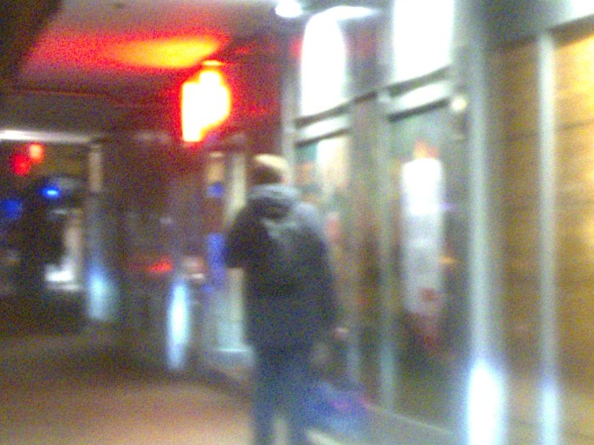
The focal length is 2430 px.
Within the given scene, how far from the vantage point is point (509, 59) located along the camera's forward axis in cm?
1310

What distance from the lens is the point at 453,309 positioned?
1458 centimetres

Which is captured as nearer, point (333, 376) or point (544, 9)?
point (544, 9)

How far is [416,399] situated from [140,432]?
4.47 meters

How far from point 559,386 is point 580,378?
13.2 inches

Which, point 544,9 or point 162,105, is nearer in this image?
point 544,9

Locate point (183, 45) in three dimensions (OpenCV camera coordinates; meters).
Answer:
(-1.09, -1.69, 23.46)

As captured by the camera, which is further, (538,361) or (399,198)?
(399,198)

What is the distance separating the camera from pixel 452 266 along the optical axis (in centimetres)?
1457

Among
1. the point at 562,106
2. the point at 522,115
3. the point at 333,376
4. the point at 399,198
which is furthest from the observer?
the point at 399,198

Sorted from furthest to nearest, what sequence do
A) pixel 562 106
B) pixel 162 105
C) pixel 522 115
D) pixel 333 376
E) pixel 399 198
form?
pixel 162 105
pixel 399 198
pixel 333 376
pixel 522 115
pixel 562 106

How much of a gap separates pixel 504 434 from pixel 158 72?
14.0 metres

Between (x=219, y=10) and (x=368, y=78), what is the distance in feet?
9.76

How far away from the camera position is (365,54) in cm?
1705

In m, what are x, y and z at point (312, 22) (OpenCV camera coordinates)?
(0.13, -1.67, 20.40)

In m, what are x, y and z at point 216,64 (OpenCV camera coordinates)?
(-0.84, -1.63, 25.21)

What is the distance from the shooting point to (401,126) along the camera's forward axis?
16077mm

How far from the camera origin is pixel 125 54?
969 inches

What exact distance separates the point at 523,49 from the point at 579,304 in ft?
5.10

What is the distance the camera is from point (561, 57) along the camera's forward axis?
12130 mm

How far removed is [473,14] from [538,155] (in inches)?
52.0

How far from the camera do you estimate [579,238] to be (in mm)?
11864

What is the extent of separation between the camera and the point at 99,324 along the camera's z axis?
4332 cm
